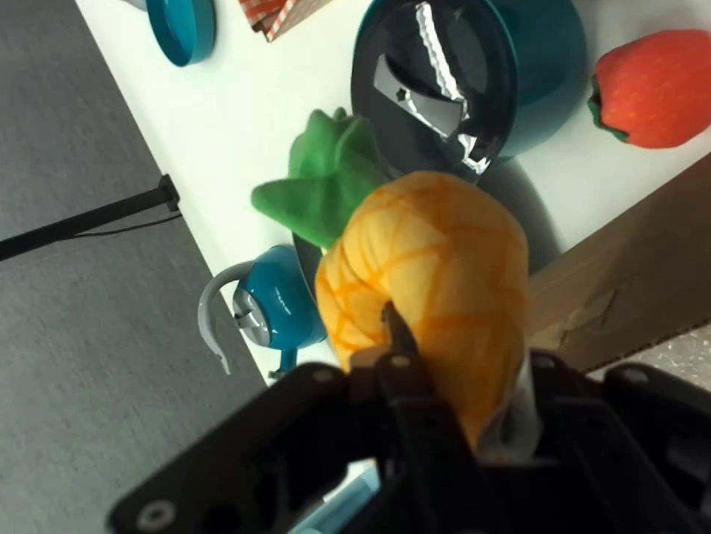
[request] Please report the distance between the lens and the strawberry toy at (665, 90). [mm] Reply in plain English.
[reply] The camera sees the strawberry toy at (665, 90) at a depth of 247 millimeters.
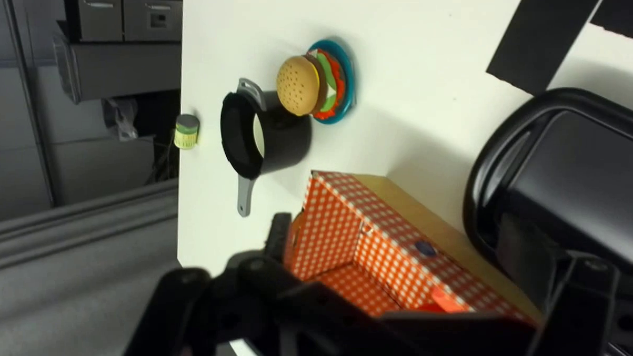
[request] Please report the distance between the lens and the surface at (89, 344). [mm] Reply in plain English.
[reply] The camera sees the surface at (89, 344) at a depth of 1466 millimeters.
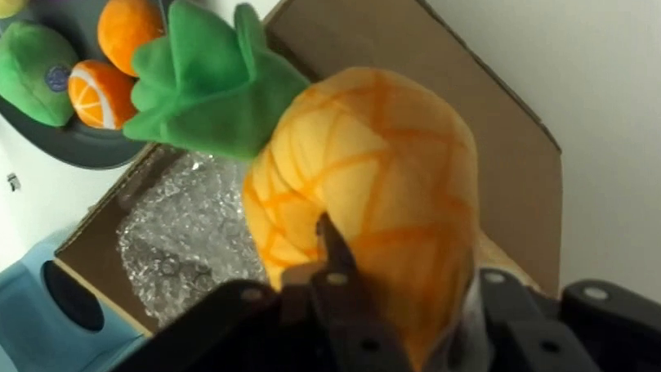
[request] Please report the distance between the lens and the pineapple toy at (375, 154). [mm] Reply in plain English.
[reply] The camera sees the pineapple toy at (375, 154) at a depth of 144 millimeters.
